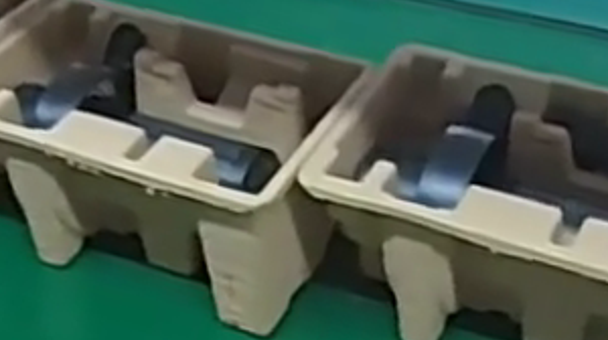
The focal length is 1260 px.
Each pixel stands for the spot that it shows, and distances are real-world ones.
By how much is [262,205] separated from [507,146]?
0.151 metres

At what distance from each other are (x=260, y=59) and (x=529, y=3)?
41.8 centimetres

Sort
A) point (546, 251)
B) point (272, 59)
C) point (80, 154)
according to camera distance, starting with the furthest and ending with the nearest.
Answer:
point (272, 59) > point (80, 154) > point (546, 251)

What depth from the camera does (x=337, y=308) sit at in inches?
28.61

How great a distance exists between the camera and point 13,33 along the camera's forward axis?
30.64 inches

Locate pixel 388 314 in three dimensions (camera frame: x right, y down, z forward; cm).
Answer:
(4.7, 8.2, 71.2)

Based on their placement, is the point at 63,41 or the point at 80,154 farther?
the point at 63,41

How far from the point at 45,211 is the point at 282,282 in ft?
0.507

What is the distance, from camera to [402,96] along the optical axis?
27.97 inches

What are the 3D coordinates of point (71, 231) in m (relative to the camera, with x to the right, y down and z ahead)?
(-0.140, 0.037, 0.761)

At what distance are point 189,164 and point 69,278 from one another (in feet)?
0.577

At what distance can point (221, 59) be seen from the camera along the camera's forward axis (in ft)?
2.523

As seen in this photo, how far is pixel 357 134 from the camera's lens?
69.2 centimetres

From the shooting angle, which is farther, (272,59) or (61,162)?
(272,59)

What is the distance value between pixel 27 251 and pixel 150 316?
94 millimetres

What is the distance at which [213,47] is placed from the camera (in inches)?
30.30

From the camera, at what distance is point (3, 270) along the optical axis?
0.816m

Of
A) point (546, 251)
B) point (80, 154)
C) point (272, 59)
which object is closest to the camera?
point (546, 251)

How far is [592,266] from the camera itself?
0.598 m

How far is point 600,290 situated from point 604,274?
0.046 meters

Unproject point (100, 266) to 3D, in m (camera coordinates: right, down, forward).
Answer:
(-0.127, 0.060, 0.787)

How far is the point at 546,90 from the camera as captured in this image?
27.91 inches

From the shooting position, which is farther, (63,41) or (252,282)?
(63,41)
